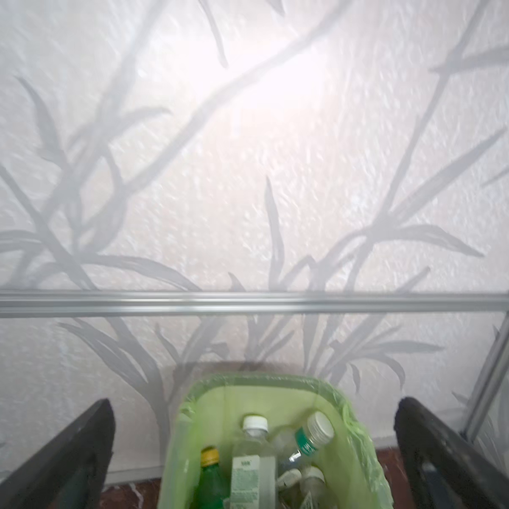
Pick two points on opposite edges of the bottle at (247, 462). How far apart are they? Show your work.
Actual span ≈ 6.6 cm
Opposite edges: (232, 462), (275, 462)
Span in pixels = 275 − 232 = 43 px
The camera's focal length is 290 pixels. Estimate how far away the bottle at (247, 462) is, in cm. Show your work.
Depth = focal length × actual span ÷ span in pixels = 290 × 6.6 ÷ 43 = 44.5 cm
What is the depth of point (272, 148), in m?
0.461
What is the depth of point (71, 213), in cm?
43.4
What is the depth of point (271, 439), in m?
0.489
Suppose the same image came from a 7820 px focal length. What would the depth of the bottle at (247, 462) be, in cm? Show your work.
Depth = focal length × actual span ÷ span in pixels = 7820 × 6.6 ÷ 43 = 1200.3 cm
